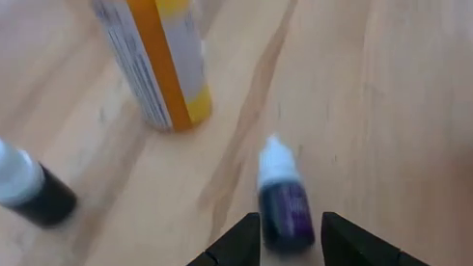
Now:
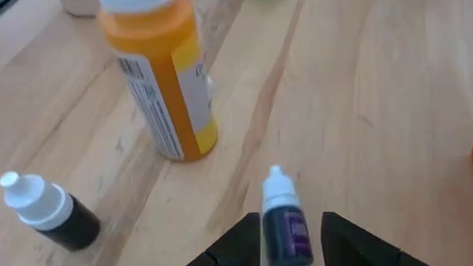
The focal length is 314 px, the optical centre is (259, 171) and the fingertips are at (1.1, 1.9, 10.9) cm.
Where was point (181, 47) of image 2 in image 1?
out of view
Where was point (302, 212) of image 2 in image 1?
[303, 187]
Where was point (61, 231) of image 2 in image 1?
[29, 206]
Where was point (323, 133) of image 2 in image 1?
[328, 105]
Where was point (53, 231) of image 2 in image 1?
[18, 204]
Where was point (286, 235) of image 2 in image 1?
[285, 212]
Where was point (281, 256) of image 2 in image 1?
[280, 235]
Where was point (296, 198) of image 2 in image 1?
[297, 172]
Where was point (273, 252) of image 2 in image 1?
[271, 230]
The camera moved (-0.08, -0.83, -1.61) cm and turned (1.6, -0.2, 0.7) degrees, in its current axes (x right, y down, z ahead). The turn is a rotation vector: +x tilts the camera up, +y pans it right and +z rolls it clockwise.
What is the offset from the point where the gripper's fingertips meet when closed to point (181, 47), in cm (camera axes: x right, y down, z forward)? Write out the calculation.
Match in image 1: out of view, so can't triangulate
Depth ≈ 11.8 cm
Right of the camera = (x - centre x) * depth / focal length = (181 - 259) * 11.8 / 314 = -2.9 cm
Down from the camera = (y - centre y) * depth / focal length = (47 - 171) * 11.8 / 314 = -4.7 cm
From the fingertips = (right, down, depth) - fingertips = (-2.9, -4.7, 11.8) - (1.1, 1.9, 10.9) = (-4.0, -6.6, 0.9) cm
Is that point where the fingertips would close? no
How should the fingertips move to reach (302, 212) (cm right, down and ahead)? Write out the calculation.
Match in image 1: (303, 187)
Lens distortion: small
Corrected for the turn = (303, 187) rotated by (-1.6, 0.2, -0.7) degrees = (304, 195)
Disparity in y = 195 - 212 = -17 px
Pixels from centre = 195 - 171 = 24 px
Depth = (focal length * move down - pixels from centre * move ahead) / disparity = (314 * (-0.83) - 24 * (-1.61)) / (-17) = (-260.62 - (-38.64)) / (-17) = -221.98 / (-17) = 13.1 cm
Right of the camera = (x - centre x) * depth / focal length = (302 - 259) * 13.1 / 314 = 1.8 cm
Down from the camera = (y - centre y) * depth / focal length = (212 - 171) * 13.1 / 314 = 1.7 cm
From the fingertips = (right, down, depth) - fingertips = (1.8, 1.7, 13.1) - (1.1, 1.9, 10.9) = (0.7, -0.2, 2.2) cm
Is that point where the fingertips would close? no
